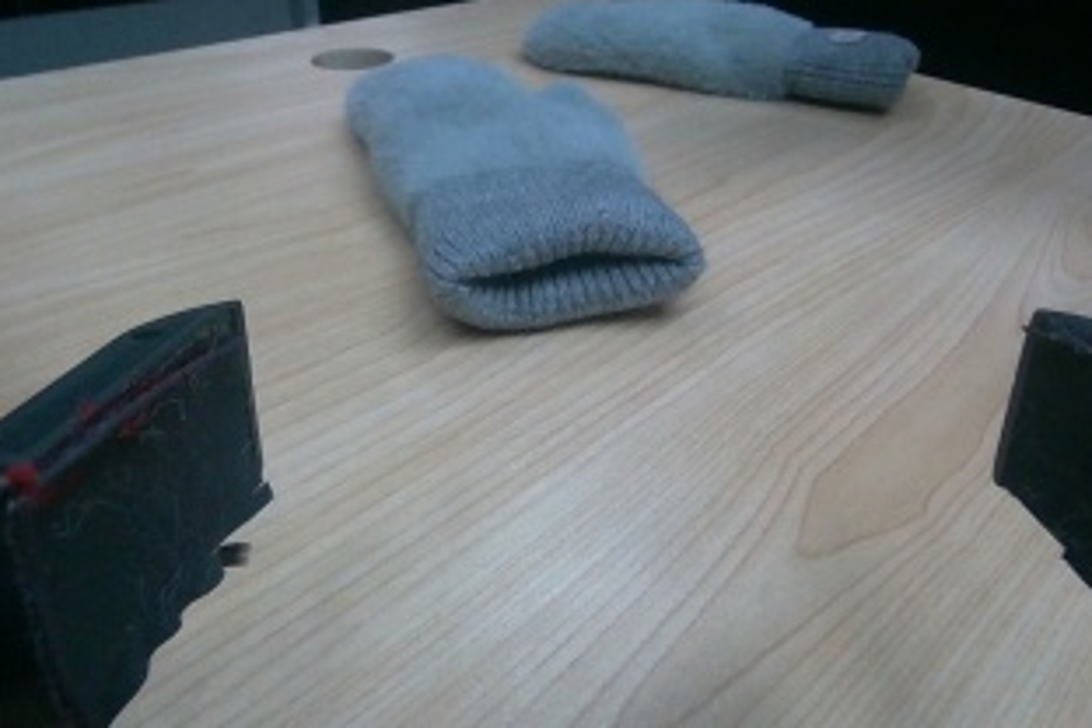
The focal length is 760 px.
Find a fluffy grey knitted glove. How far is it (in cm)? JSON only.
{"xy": [719, 47], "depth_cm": 41.7}
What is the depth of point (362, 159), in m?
0.338
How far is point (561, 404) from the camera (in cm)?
20.2
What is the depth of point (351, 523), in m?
0.167
